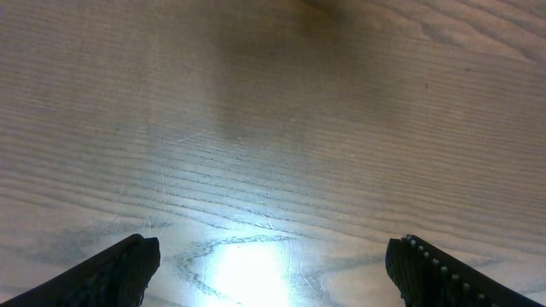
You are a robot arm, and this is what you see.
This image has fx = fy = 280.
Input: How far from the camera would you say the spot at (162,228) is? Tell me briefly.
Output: 224 mm.
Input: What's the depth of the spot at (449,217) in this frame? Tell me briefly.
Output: 247 mm, roughly.
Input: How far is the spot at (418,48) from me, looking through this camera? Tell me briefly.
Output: It's about 225 mm away.
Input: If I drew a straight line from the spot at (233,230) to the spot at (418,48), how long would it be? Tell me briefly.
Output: It comes to 214 mm.
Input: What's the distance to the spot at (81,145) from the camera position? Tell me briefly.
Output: It's roughly 210 mm from the lens.
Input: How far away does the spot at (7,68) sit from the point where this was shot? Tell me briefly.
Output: The spot at (7,68) sits about 199 mm away.
